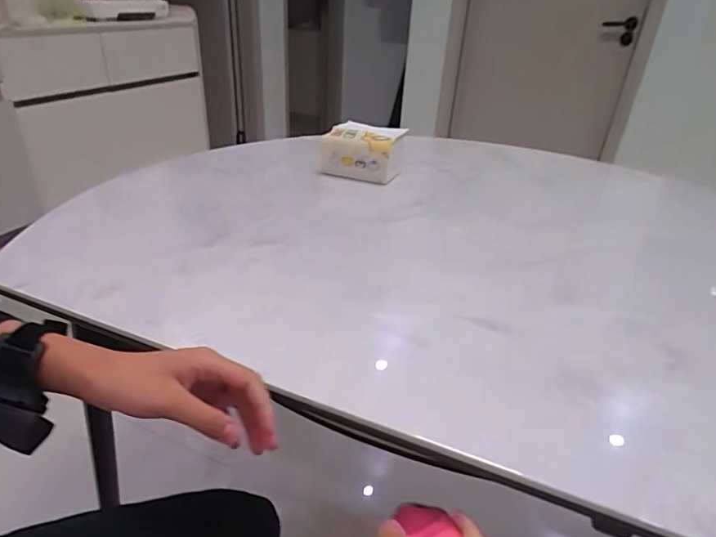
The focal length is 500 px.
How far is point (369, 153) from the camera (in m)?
0.944
